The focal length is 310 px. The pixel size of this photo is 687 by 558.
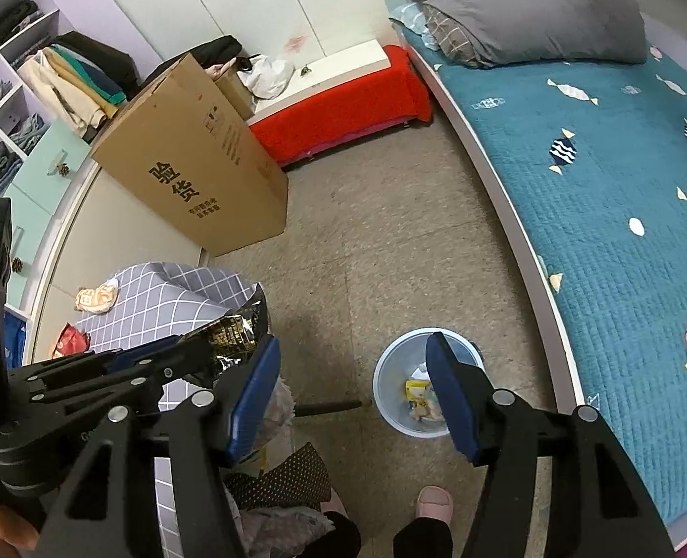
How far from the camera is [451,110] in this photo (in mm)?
801

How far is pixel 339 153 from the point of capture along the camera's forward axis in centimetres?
142.9

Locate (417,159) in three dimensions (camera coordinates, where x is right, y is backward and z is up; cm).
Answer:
(32.2, -122.4, 51.6)

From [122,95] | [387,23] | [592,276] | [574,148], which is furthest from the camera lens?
[387,23]

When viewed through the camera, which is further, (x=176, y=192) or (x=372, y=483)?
(x=176, y=192)

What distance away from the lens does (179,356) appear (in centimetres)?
14.1

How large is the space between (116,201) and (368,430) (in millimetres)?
1240

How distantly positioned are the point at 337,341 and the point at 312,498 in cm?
54.6

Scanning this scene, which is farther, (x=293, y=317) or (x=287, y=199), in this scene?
(x=287, y=199)

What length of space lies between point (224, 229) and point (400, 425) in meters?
1.085

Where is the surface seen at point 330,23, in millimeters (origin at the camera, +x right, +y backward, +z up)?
(-75, -1073, 1205)

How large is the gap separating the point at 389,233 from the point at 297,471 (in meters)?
0.859

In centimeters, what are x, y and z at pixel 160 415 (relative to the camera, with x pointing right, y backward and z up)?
(-5.3, -7.0, -4.0)

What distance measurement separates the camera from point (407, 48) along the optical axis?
3.502ft

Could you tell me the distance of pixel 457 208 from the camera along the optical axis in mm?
1054

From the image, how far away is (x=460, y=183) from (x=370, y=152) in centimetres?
47.8

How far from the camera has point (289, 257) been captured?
126.2 centimetres

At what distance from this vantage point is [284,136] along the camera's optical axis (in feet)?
4.140

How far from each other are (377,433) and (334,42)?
166.5 centimetres

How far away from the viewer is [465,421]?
0.076 metres

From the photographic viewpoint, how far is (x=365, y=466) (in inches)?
31.62

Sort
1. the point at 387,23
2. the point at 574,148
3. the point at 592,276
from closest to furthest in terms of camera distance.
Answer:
1. the point at 592,276
2. the point at 574,148
3. the point at 387,23

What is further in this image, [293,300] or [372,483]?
[293,300]
